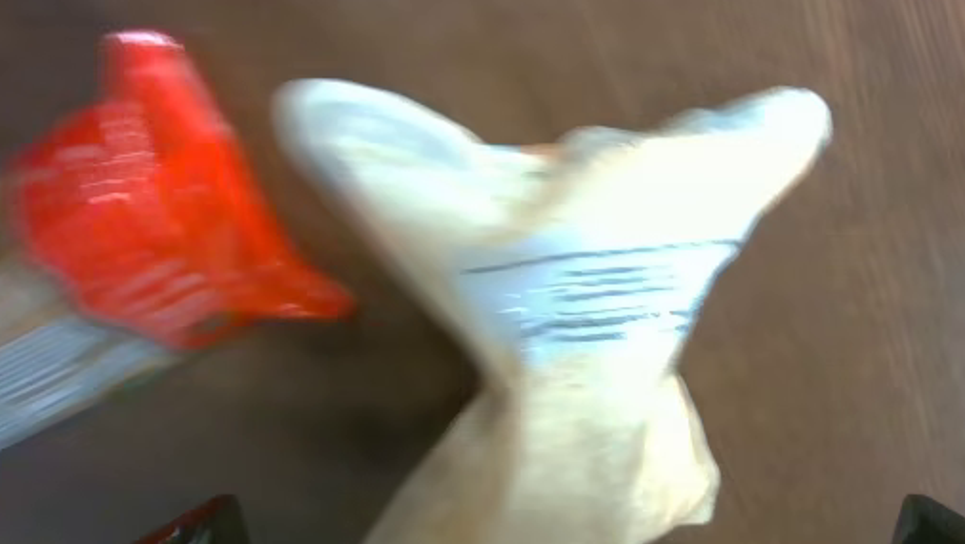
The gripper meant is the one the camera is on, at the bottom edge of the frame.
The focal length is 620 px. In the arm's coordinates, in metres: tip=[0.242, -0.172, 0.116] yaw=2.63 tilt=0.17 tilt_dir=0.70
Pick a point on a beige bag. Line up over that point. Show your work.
Beige bag: pixel (563, 247)
Spot straight below the gripper: (593, 314)
Error right in the picture ≈ -0.007 m
Error up in the picture ≈ 0.013 m
Picture right, in the arm's axes = (cos(yaw), sin(yaw)) = (cos(2.63), sin(2.63)) = (-0.872, 0.490)
Picture up, in the arm's axes = (-sin(yaw), cos(yaw)) = (-0.490, -0.872)
Move = error right · picture right + error up · picture up = -0.007 · (-0.872, 0.490) + 0.013 · (-0.490, -0.872) = (0.000, -0.015) m
Target = tip + move = (0.242, -0.172) + (0.000, -0.015) = (0.242, -0.187) m
Length of the move = √(0.000² + (-0.015)²) = 0.015 m
Lined up before moving (within 0.02 m)? 0.015 < 0.02, so yes
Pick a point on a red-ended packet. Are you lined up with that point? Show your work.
Red-ended packet: pixel (134, 256)
Spot straight below the gripper: (593, 314)
Error right in the picture ≈ -0.140 m
Error up in the picture ≈ -0.011 m (measured parallel to the ground, though from here the point appears above the landing spot)
Picture right, in the arm's axes = (cos(yaw), sin(yaw)) = (cos(2.63), sin(2.63)) = (-0.872, 0.490)
Picture up, in the arm's axes = (-sin(yaw), cos(yaw)) = (-0.490, -0.872)
Move = error right · picture right + error up · picture up = -0.140 · (-0.872, 0.490) + (-0.011) · (-0.490, -0.872) = (0.127, -0.059) m
Target = tip + move = (0.242, -0.172) + (0.127, -0.059) = (0.369, -0.231) m
Length of the move = √(0.127² + (-0.059)²) = 0.140 m
Lined up (within 0.02 m)? 0.140 ≥ 0.02, so no
